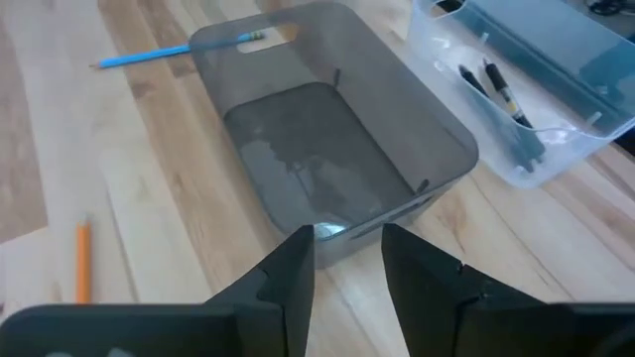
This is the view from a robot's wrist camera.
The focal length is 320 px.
From the camera, how far is point (584, 196)? [cm] Leave out the unit.
28.7
Say which is nearer to the lens: the grey bin located at (327, 139) or the light blue pencil located at (169, 52).
grey bin
Give the 3D distance separating the light blue pencil located at (169, 52) and the grey bin located at (327, 139). [cm] Leave out the unit.
20.3
Can you measure point (262, 177) to point (584, 196)? [cm] Leave out the unit.
28.6
Can you tell how far point (566, 49) is from the camera? [cm] Leave out the unit.
32.2
Report the point-to-point distance between point (471, 63) and point (68, 280). [cm] Leave out the unit.
43.3
Along the viewing direction, how far away is point (68, 280)? [cm] Leave out the unit.
22.3
Measure the straight-line distance from point (566, 49) to point (390, 168). [cm] Leave out the unit.
22.3
